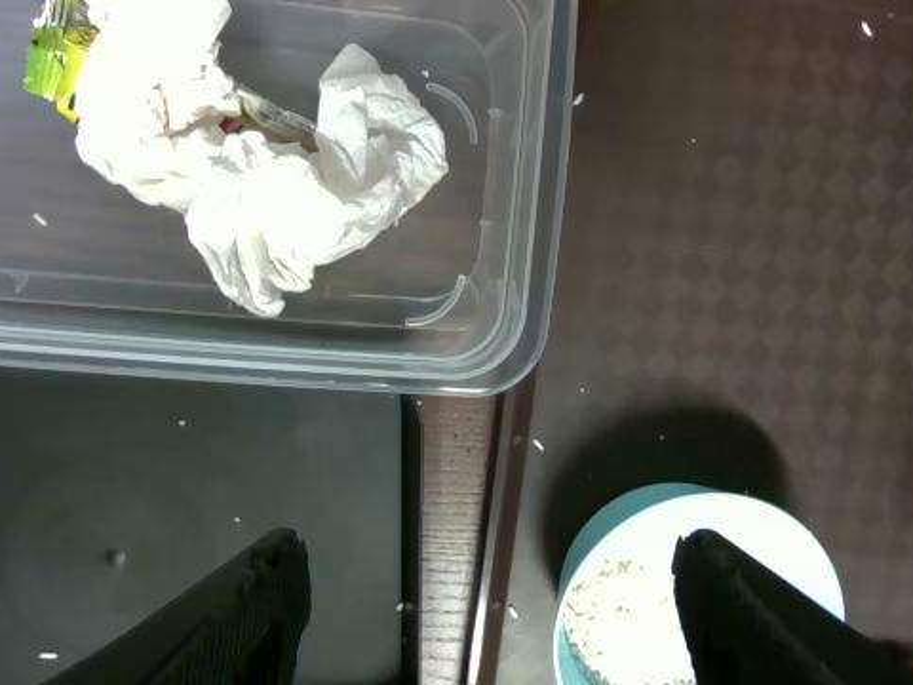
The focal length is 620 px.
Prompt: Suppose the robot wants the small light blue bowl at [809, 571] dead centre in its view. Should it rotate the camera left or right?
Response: right

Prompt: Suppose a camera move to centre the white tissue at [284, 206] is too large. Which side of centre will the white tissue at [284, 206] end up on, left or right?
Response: right

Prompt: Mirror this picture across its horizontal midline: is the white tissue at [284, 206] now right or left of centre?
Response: left

